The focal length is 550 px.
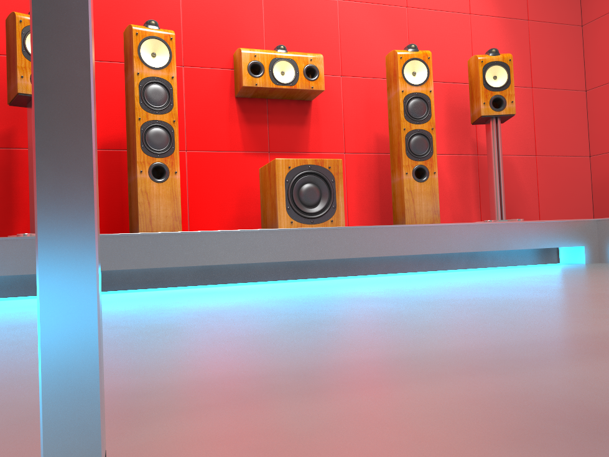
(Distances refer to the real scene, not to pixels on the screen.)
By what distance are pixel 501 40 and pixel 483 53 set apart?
191 mm

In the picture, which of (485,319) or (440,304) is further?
(440,304)

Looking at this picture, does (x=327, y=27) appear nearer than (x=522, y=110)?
Yes

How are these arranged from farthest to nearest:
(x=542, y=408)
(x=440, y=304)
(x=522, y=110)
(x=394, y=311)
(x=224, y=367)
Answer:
(x=522, y=110) > (x=440, y=304) > (x=394, y=311) > (x=224, y=367) > (x=542, y=408)

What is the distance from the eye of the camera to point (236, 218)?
3.29m

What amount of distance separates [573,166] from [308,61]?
2.22 metres

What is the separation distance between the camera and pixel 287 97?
11.1 feet

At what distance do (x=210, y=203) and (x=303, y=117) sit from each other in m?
0.80

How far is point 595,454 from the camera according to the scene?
1.37 feet

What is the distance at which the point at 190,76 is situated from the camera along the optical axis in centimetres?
325

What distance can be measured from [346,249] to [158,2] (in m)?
1.85

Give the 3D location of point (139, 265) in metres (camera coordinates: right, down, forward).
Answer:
(-0.71, 0.16, 2.35)

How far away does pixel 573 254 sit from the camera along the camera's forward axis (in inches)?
125

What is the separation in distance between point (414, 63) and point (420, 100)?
0.71ft

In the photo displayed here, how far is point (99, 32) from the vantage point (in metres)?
3.10

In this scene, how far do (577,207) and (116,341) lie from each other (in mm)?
3885

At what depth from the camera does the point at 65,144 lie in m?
0.24

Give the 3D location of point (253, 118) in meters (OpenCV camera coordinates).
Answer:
(-0.31, -0.67, 3.35)

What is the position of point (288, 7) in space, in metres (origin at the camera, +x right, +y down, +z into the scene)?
(-0.10, -1.39, 3.46)

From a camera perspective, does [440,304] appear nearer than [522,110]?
Yes

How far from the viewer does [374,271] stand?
115 inches

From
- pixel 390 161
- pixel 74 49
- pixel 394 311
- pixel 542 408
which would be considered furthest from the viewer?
pixel 390 161

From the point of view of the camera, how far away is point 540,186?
400 centimetres
